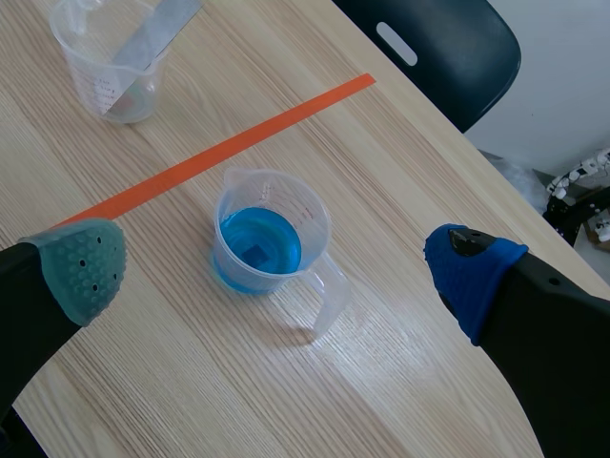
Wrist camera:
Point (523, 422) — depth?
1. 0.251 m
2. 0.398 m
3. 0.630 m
2
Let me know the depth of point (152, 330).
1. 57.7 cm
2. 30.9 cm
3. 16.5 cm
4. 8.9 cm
2
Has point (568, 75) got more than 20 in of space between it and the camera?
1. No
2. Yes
2
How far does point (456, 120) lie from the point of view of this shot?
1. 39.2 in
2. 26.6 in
2
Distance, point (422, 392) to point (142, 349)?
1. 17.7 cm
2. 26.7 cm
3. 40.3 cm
2
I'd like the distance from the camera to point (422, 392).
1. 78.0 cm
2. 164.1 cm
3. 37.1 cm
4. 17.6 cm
3
